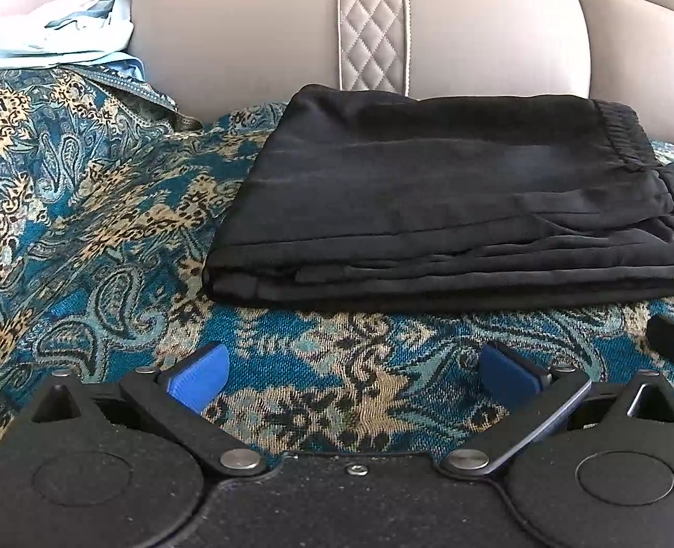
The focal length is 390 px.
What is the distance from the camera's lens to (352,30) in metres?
0.408

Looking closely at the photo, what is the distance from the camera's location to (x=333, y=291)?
0.171m

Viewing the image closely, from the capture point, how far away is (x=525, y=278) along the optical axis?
162 mm

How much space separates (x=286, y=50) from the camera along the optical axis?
1.396 ft

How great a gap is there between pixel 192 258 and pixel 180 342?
0.061 meters

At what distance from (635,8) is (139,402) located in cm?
74.5

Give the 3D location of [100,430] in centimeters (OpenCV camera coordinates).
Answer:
(-4.8, 3.2, 6.3)

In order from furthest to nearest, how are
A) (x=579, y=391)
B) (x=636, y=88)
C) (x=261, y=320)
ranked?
(x=636, y=88), (x=261, y=320), (x=579, y=391)

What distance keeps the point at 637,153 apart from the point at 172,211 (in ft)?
1.188

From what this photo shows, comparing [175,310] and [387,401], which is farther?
[175,310]

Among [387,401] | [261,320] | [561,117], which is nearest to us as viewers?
[387,401]

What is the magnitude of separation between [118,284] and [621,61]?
679mm

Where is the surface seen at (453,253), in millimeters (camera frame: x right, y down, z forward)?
(53, -9, 173)

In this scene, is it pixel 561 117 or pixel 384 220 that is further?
pixel 561 117

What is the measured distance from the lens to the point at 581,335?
0.155 metres

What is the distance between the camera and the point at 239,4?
40.7 centimetres

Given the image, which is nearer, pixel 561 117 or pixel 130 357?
pixel 130 357

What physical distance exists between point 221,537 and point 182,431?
31 mm

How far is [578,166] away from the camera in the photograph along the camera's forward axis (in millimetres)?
224

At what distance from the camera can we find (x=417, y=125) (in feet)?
0.954

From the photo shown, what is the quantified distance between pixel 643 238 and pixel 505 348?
13.1cm

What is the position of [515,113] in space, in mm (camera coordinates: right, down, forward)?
(143, -129, 270)

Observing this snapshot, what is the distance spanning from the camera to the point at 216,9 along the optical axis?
0.412 meters
